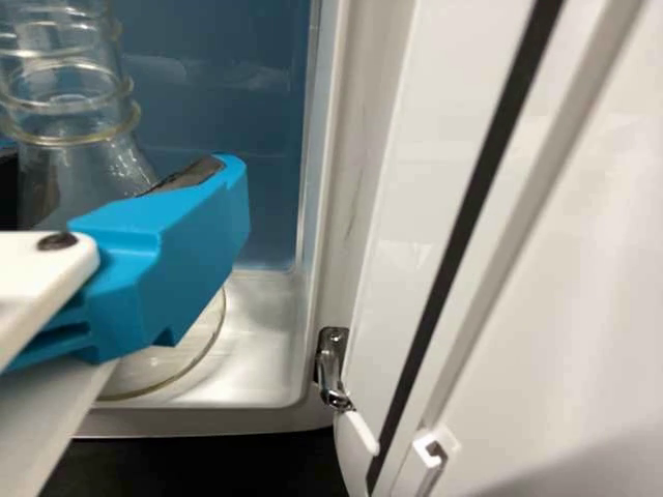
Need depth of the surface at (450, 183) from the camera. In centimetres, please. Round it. 9 cm.
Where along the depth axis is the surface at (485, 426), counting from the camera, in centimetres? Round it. 10 cm.
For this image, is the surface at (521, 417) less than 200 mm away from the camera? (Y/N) Y.
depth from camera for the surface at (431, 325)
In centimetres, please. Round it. 11 cm.
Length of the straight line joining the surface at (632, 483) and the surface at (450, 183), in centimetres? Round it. 6 cm.
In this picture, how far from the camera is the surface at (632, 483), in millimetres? 75 mm.
